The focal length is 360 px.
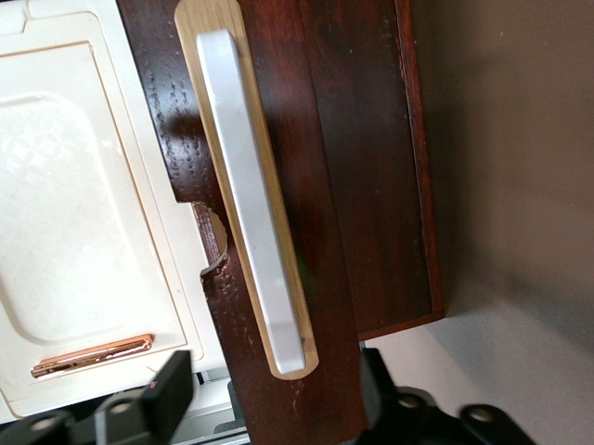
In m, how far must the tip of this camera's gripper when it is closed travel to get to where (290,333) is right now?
0.017

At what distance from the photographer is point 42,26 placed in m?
0.264

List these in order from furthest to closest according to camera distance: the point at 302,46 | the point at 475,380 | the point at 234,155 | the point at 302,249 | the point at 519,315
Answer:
the point at 475,380, the point at 519,315, the point at 302,249, the point at 302,46, the point at 234,155

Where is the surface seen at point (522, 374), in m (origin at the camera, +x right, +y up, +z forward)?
(0.155, -0.102, 0.249)

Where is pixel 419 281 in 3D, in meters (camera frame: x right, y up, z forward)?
(0.116, -0.052, 0.346)

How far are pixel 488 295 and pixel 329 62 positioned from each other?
0.220 meters

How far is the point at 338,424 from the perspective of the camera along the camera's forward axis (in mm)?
240

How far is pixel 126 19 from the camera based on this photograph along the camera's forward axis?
163 millimetres

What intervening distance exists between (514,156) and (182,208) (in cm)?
24.8

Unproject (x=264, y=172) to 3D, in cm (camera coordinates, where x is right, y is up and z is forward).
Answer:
(-1.5, 2.4, 15.9)

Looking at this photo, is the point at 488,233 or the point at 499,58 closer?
the point at 499,58

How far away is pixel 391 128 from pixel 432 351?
0.881 ft

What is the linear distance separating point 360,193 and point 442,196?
70mm

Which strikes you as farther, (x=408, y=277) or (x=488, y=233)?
(x=408, y=277)

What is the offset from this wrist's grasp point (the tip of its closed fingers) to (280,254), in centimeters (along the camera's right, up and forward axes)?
(0.3, 4.0, 0.5)

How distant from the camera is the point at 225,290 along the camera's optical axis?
203mm

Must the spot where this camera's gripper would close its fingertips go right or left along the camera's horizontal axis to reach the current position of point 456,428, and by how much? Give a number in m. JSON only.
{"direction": "right", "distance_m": 0.055}

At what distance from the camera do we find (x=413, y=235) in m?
0.334

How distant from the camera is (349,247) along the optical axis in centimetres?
33.0

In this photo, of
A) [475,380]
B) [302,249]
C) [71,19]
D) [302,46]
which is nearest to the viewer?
[302,46]

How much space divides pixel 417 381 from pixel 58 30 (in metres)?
0.564

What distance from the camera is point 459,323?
1.088ft

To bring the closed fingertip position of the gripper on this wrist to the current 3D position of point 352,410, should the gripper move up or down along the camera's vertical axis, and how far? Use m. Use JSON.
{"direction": "down", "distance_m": 0.069}

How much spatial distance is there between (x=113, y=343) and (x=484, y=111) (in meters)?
0.354

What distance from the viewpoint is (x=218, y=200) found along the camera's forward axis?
7.40 inches

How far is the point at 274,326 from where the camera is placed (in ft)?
0.582
